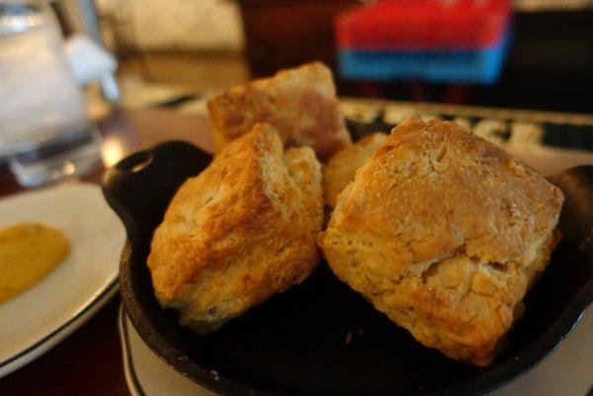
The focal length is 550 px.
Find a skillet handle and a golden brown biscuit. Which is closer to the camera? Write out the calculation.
Skillet handle: pixel (150, 183), depth ≈ 19.5 cm
Golden brown biscuit: pixel (443, 235), depth ≈ 14.2 cm
Depths: 14.2 < 19.5
Closer to the camera: golden brown biscuit
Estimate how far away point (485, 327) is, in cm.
13.5
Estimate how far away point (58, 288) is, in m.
0.187
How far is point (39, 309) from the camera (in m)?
0.179
